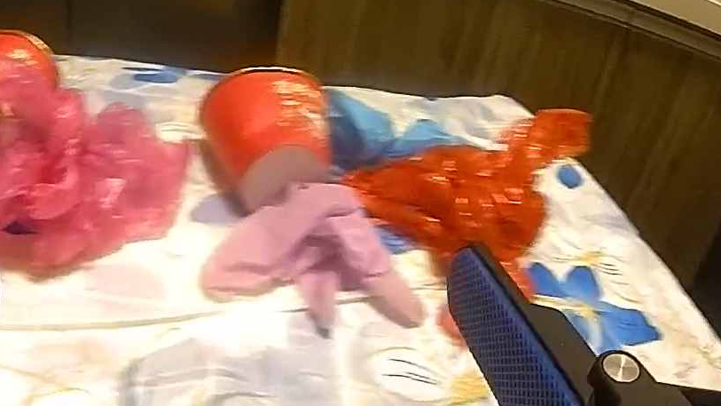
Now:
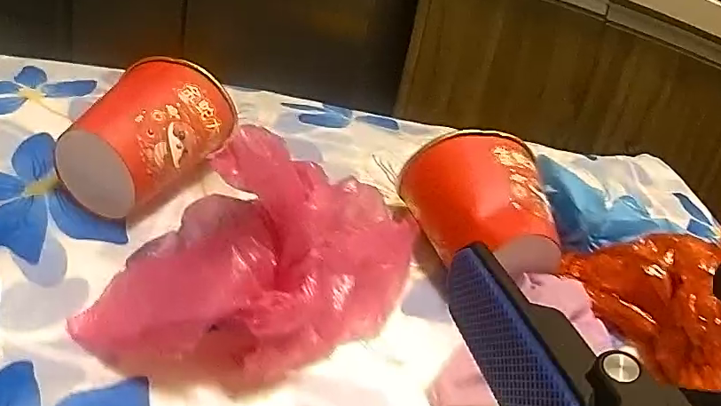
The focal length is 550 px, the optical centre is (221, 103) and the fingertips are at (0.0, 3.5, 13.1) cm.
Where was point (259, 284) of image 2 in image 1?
[31, 180]
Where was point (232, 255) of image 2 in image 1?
[9, 158]
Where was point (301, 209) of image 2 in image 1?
[54, 119]
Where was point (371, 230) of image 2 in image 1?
[138, 144]
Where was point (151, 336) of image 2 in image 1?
out of view
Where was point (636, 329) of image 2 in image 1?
[424, 233]
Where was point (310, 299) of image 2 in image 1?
[72, 189]
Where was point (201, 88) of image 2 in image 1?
[28, 52]
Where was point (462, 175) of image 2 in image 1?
[240, 103]
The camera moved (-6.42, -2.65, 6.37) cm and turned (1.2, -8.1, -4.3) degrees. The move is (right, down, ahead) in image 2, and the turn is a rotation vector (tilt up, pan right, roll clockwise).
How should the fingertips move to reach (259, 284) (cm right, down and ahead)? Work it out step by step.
In image 1: (31, 180)
Lens distortion: too large to triangulate
Depth ≈ 16.9 cm
Right of the camera ≈ 1.2 cm
Down from the camera ≈ 5.8 cm
From the fingertips = (right, down, depth) - fingertips = (1.2, 5.8, 16.9) - (0.0, 3.5, 13.1) = (1.2, 2.3, 3.8) cm
Would the fingertips close on that exact spot? no
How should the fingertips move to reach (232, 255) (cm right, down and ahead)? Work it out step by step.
In image 1: (9, 158)
Lens distortion: too large to triangulate
Depth ≈ 17.1 cm
Right of the camera ≈ 0.4 cm
Down from the camera ≈ 4.9 cm
From the fingertips = (right, down, depth) - fingertips = (0.4, 4.9, 17.1) - (0.0, 3.5, 13.1) = (0.4, 1.4, 4.0) cm
Would the fingertips close on that exact spot? no
